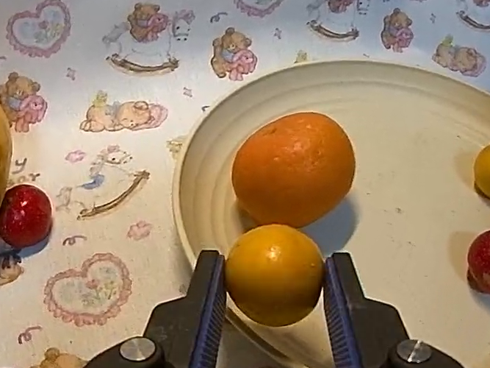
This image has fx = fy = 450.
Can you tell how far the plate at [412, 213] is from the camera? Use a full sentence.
The plate at [412, 213] appears at a camera distance of 0.200 m.

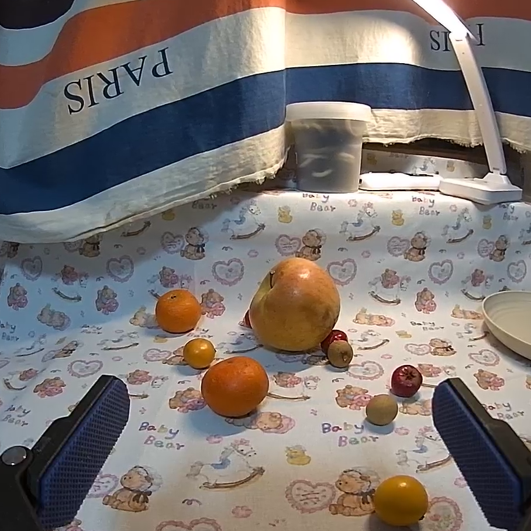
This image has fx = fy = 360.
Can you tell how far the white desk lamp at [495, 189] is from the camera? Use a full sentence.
The white desk lamp at [495, 189] appears at a camera distance of 0.395 m.

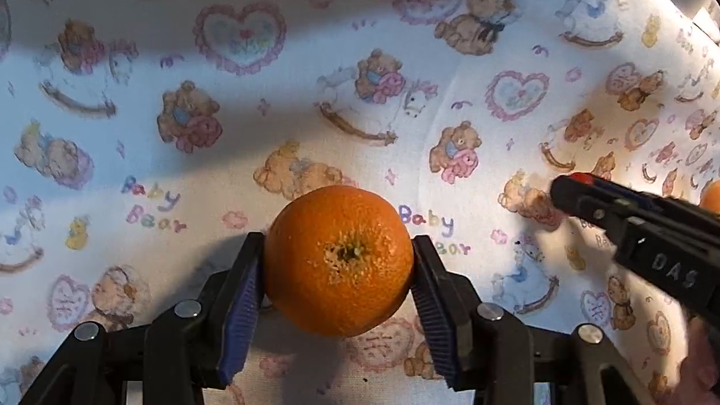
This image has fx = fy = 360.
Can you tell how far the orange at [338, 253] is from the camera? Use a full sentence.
The orange at [338, 253] appears at a camera distance of 0.097 m.

